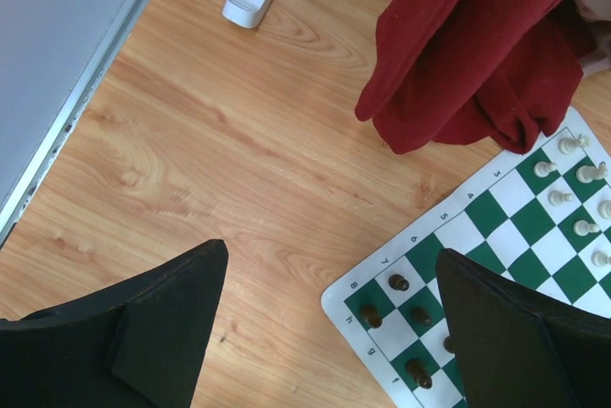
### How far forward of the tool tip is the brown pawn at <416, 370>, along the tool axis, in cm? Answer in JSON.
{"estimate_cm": 2.1}

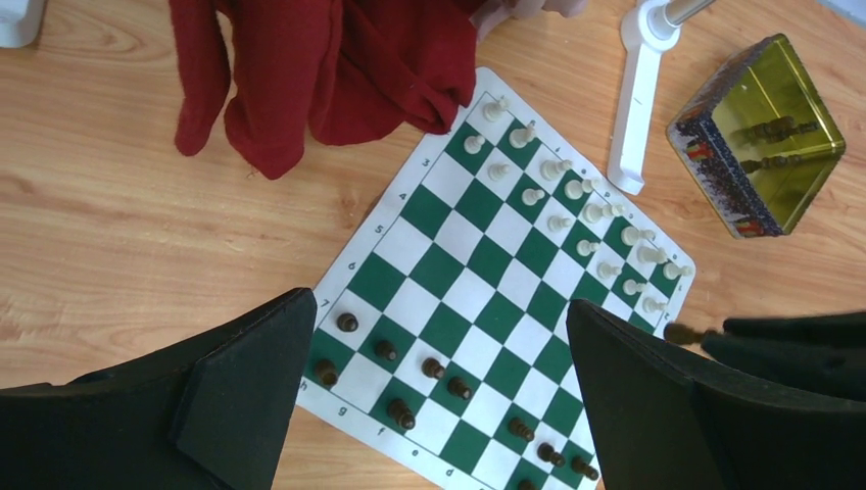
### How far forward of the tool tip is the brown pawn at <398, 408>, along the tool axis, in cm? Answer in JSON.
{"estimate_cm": 4.4}

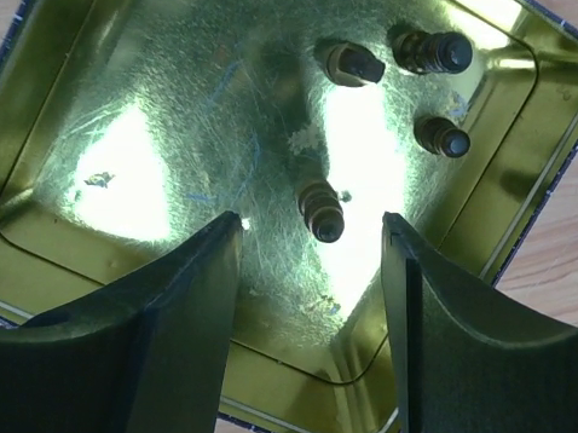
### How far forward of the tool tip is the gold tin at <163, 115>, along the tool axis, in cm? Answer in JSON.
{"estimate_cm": 6.1}

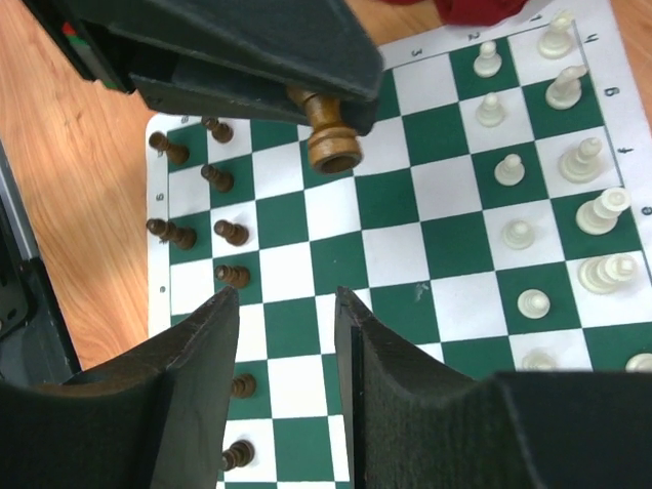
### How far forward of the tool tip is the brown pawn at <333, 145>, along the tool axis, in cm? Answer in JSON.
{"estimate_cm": 1.0}

